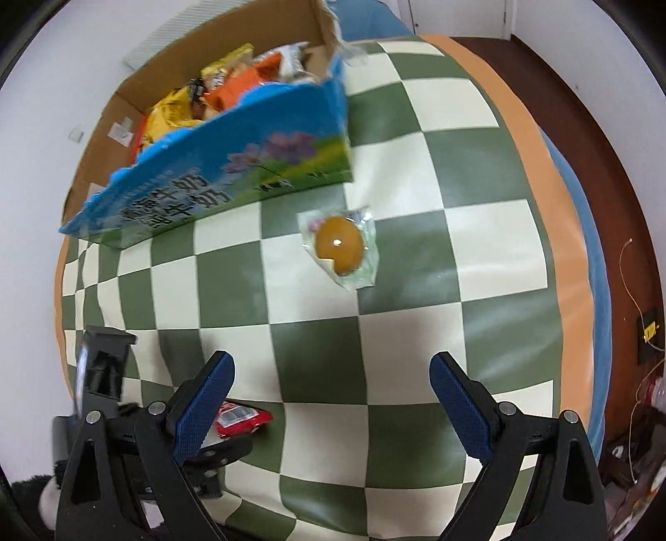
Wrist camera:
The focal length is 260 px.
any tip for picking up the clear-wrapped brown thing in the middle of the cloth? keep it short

Grip gently, avoid squeezing hard

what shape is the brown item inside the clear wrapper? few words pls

Rounded, roughly oval

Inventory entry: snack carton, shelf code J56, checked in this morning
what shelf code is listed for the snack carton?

The snack carton's shelf code is J56.

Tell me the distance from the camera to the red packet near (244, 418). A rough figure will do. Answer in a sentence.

The distance from the camera to the red packet near (244, 418) is 189 mm.

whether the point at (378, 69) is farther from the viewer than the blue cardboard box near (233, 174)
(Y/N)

Y.

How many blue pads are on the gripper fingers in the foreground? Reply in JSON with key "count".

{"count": 2}

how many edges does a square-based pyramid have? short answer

Eight edges

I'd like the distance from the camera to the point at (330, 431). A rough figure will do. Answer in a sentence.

The point at (330, 431) has a depth from the camera of 188 mm.

